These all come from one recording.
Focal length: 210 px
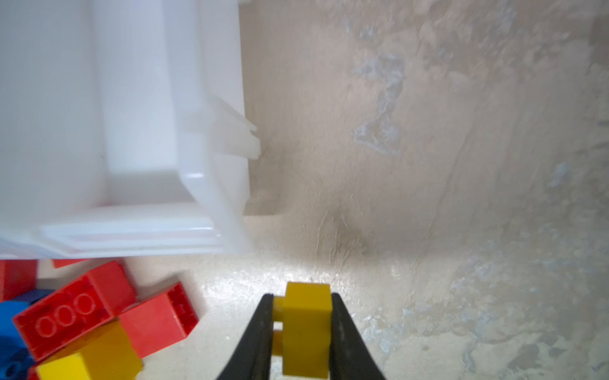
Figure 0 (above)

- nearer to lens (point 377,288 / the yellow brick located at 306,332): the yellow brick located at 306,332
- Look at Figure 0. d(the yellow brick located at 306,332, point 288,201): 80 mm
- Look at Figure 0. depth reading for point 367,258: 146 mm
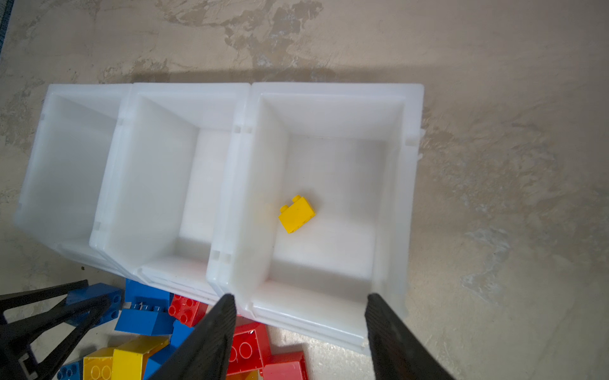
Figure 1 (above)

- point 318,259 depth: 211 mm
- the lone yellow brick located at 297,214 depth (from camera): 205 mm
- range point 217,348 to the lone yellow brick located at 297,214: 135 mm
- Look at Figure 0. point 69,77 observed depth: 128 mm
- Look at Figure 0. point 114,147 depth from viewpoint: 146 mm
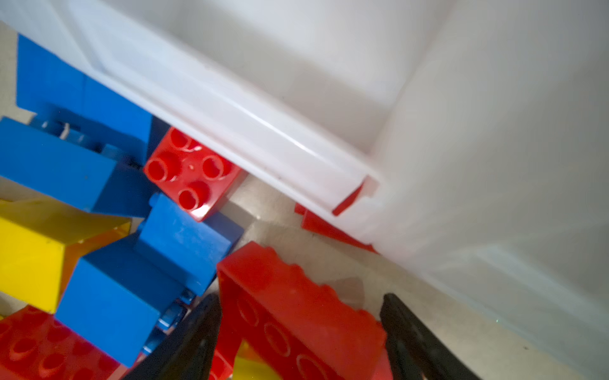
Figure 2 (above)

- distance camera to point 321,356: 74 mm
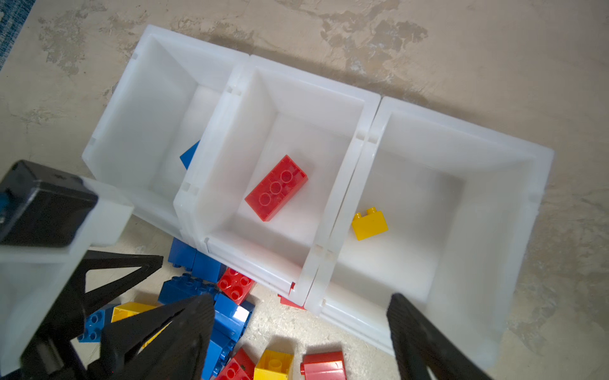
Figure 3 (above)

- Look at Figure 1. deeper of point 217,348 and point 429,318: point 429,318
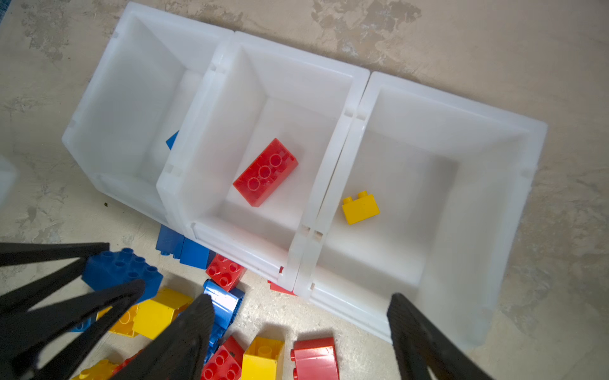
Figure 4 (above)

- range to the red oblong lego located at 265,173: 223 mm
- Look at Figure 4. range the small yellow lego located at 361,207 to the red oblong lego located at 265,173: 101 mm
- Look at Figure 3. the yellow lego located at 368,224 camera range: 214 mm
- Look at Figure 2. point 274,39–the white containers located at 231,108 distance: 51 mm
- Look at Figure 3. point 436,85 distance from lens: 244 mm
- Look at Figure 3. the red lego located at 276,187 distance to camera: 230 mm
